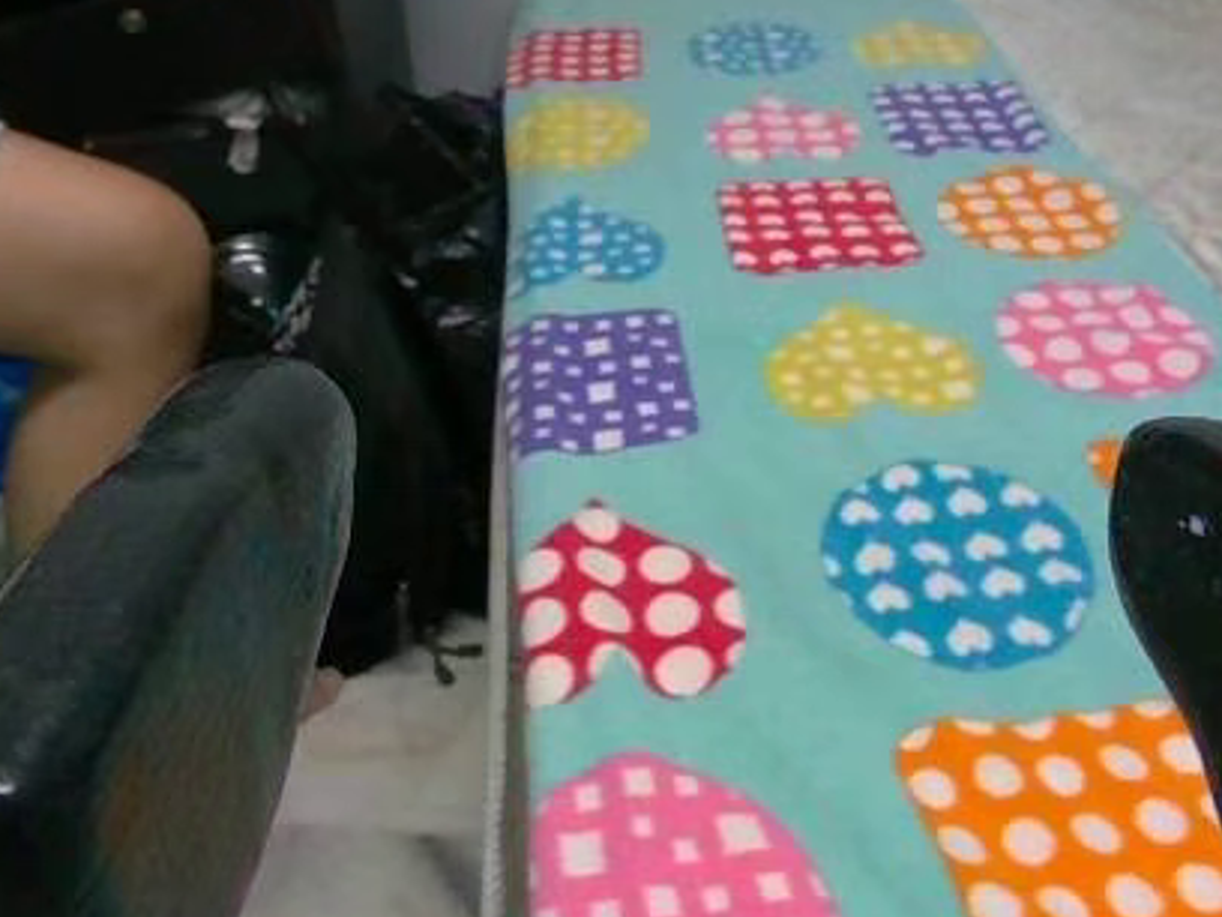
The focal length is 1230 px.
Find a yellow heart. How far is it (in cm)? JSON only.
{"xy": [861, 355], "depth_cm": 74.5}
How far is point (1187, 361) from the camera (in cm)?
73.1
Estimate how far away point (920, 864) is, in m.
0.462
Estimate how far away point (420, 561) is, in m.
1.003
